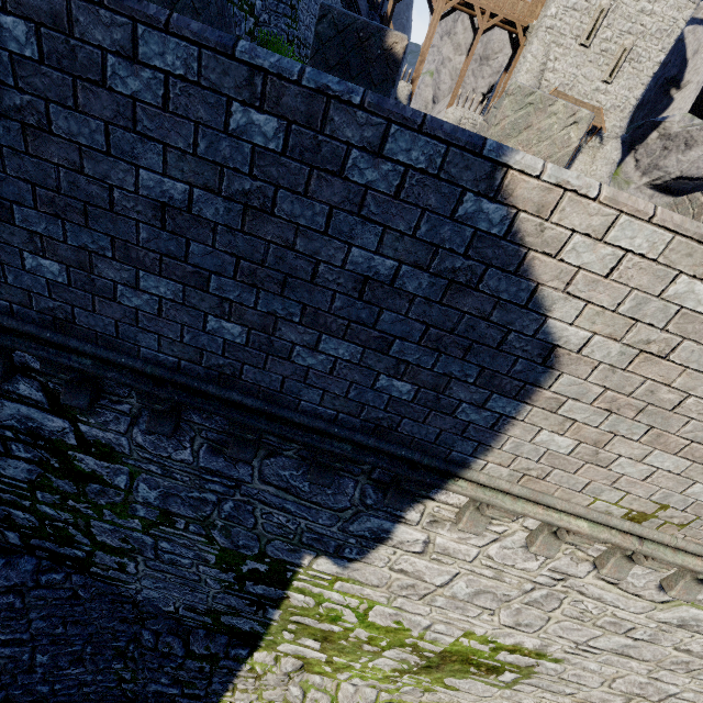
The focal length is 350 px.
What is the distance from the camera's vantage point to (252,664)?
784 centimetres

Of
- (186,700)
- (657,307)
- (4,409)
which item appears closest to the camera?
(657,307)

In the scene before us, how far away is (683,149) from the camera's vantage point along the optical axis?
32.8 m

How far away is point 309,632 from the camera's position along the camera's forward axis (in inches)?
277

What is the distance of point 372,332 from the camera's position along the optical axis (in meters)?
2.77

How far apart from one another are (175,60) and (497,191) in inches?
79.8

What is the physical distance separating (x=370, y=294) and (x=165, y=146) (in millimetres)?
1647

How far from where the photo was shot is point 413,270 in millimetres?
2477

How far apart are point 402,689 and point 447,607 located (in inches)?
161

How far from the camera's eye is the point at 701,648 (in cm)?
556

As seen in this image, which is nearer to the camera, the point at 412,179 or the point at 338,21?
the point at 412,179

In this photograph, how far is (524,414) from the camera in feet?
9.86

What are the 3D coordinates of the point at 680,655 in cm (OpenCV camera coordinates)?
(537, 496, 574)

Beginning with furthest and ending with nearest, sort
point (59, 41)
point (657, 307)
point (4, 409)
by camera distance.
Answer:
point (4, 409)
point (657, 307)
point (59, 41)

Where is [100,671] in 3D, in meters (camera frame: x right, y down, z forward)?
(-5.85, 7.46, 8.19)

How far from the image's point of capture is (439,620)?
611 cm

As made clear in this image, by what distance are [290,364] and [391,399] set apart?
3.06 feet

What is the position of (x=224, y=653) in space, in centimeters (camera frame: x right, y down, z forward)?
(-278, 661, 770)

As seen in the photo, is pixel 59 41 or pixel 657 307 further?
pixel 657 307

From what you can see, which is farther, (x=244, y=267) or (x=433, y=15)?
(x=433, y=15)

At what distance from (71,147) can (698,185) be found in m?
48.5

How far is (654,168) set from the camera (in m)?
34.6

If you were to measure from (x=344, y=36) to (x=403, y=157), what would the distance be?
4.58 metres
